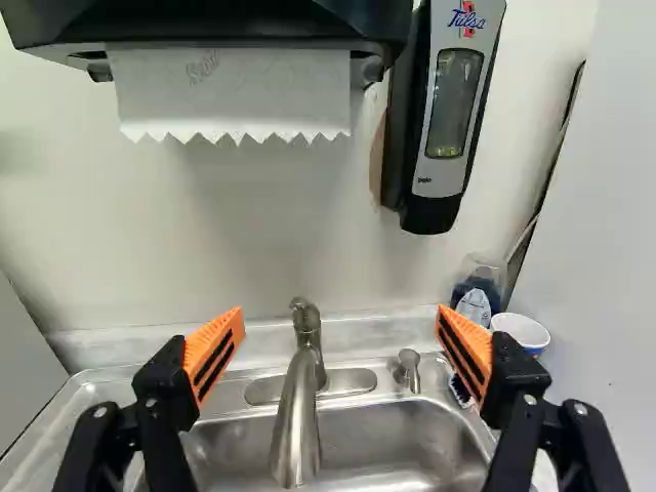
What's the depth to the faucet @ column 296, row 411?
0.244 metres
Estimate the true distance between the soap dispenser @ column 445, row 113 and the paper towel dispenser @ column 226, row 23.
0.258 metres
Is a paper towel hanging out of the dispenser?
Yes, a paper towel is hanging out of it.
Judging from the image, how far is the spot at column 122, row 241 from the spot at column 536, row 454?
0.585 metres
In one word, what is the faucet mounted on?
Sink
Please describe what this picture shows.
The picture shows two orange-tipped gripper fingers in front of a metal sink with a faucet, beneath a paper towel dispenser and a wall-mounted soap dispenser.
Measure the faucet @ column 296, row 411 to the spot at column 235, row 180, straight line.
0.349 metres
